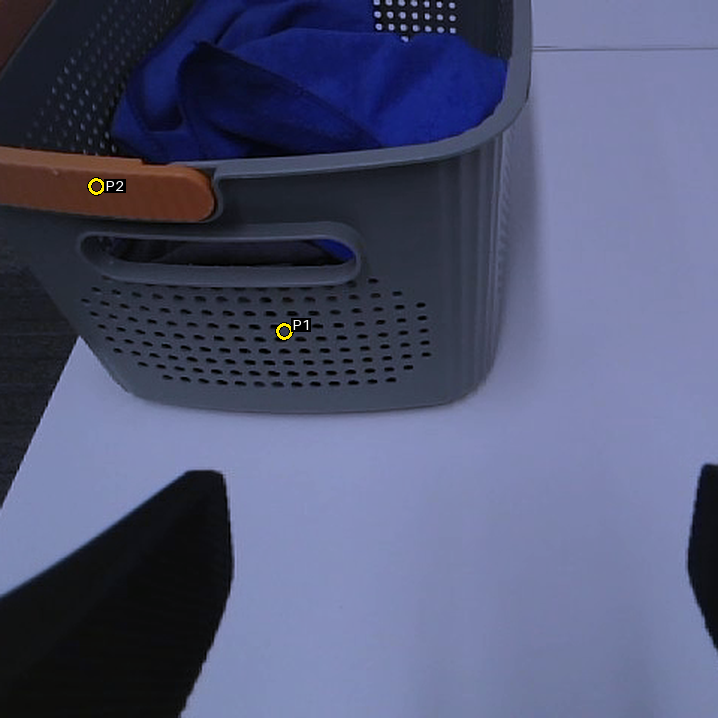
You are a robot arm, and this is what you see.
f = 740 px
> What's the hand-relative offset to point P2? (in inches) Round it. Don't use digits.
left five inches, up one inch, forward seven inches
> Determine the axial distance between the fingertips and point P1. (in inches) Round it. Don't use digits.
nine inches
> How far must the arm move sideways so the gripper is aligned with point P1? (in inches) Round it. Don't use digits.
left three inches
